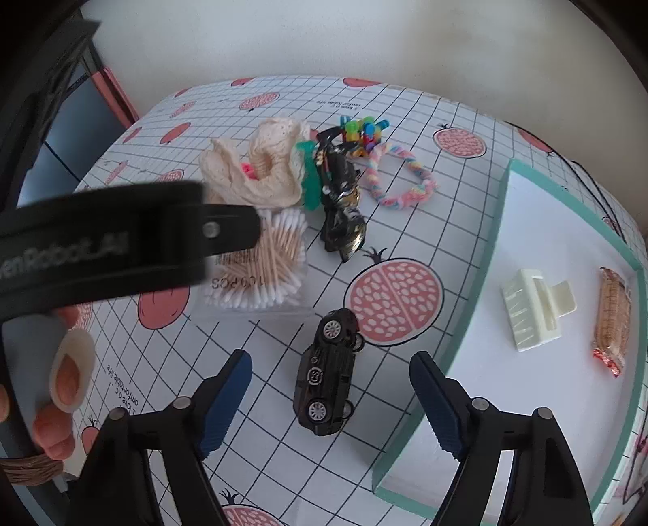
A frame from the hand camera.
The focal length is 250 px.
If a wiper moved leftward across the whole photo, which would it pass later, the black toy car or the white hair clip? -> the black toy car
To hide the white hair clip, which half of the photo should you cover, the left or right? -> right
